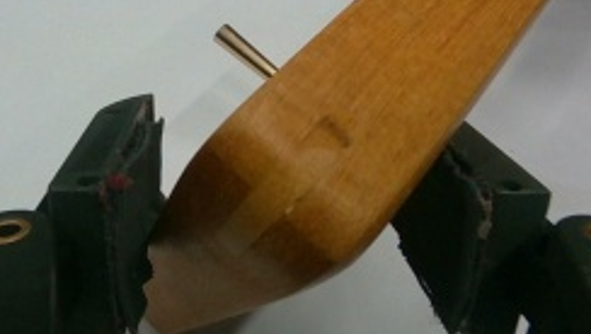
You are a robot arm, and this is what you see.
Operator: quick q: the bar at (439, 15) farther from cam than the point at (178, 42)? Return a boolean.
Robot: False
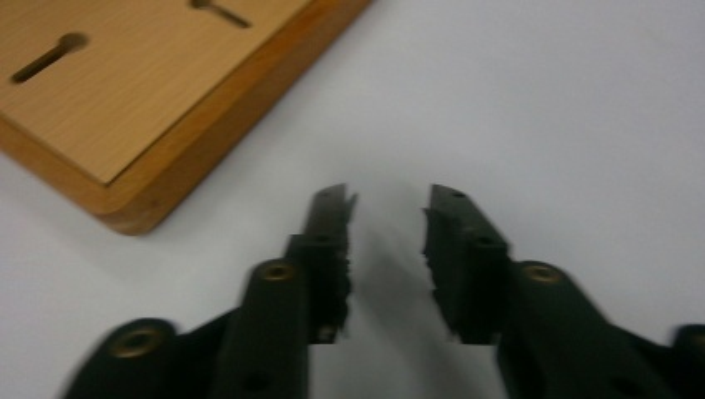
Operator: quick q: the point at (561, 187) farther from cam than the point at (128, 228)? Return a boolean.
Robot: True
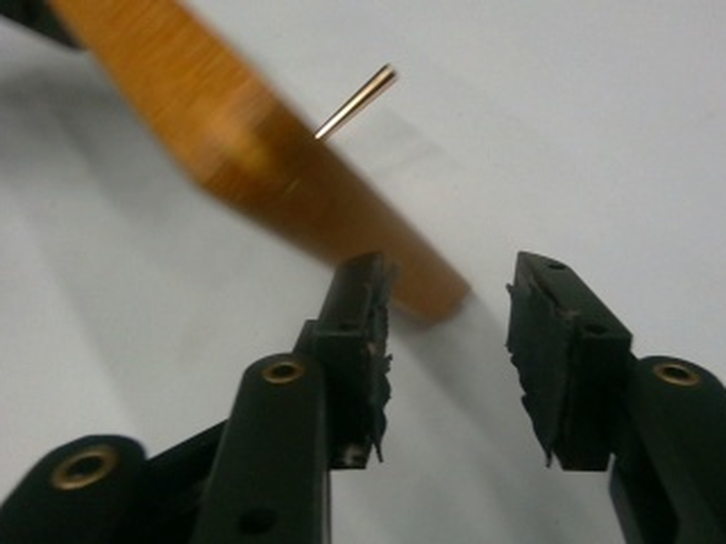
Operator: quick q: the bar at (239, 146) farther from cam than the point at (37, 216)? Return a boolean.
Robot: False
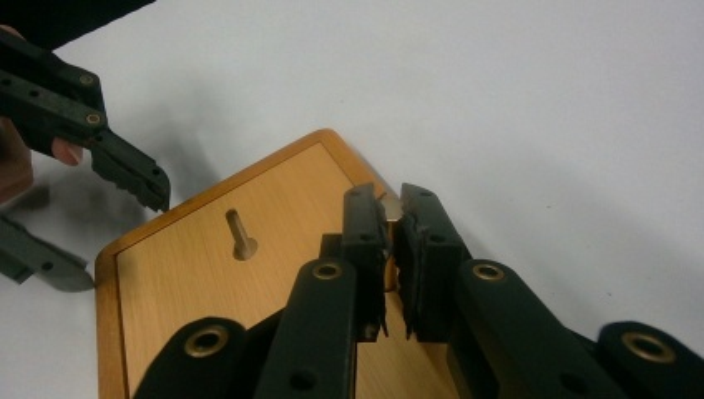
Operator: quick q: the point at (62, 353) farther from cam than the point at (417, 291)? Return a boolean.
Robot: True
